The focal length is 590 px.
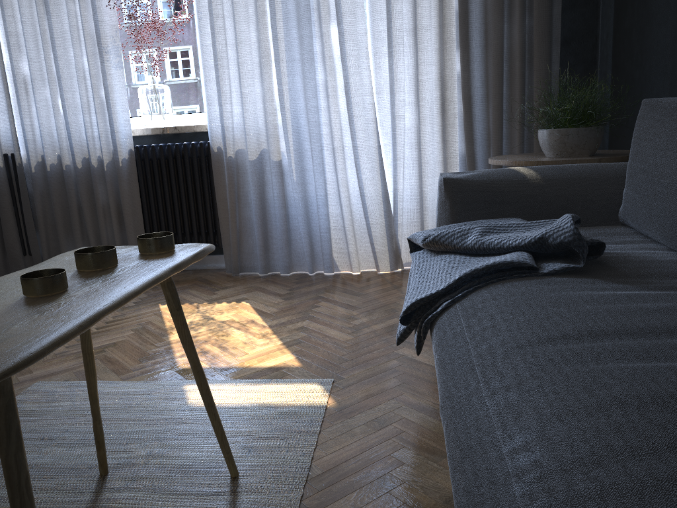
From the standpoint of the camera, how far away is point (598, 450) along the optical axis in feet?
2.10

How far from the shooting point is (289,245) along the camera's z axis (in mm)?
3219

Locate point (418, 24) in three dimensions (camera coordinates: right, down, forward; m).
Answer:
(0.39, -1.18, 2.89)

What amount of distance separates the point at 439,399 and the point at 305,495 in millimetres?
427

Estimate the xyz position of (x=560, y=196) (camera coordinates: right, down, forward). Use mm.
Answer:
(709, -213, 1875)

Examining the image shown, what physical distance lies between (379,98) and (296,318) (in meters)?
1.27

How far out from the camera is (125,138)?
127 inches

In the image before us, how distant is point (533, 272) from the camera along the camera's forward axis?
1.31 m

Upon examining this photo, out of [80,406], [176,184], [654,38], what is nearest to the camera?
[80,406]

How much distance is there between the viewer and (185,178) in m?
3.30

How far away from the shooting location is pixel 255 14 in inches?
118

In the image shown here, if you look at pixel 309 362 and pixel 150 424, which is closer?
pixel 150 424

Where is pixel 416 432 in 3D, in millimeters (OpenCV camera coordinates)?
(198, 431, 1490)

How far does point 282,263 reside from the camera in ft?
10.6

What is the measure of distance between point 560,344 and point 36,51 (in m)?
3.22

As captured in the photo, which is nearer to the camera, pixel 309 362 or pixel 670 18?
pixel 309 362

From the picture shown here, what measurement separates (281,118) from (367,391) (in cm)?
182

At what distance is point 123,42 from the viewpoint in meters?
3.49

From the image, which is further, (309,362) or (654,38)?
(654,38)

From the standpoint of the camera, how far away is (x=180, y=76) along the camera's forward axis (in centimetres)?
350

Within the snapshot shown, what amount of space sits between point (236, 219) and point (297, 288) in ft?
1.87

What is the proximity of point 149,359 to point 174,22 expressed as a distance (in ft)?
6.68

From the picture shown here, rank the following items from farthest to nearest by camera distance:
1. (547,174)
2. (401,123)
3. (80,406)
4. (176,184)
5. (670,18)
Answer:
(176,184)
(401,123)
(670,18)
(547,174)
(80,406)
